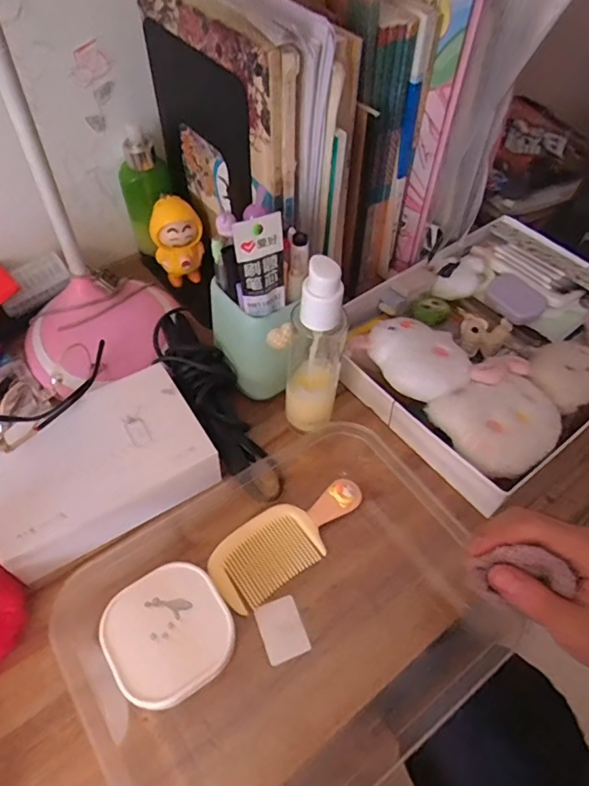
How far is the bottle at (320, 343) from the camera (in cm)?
39.9
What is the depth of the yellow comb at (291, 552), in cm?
39.7
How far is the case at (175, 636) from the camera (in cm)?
34.8
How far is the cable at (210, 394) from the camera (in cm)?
44.8
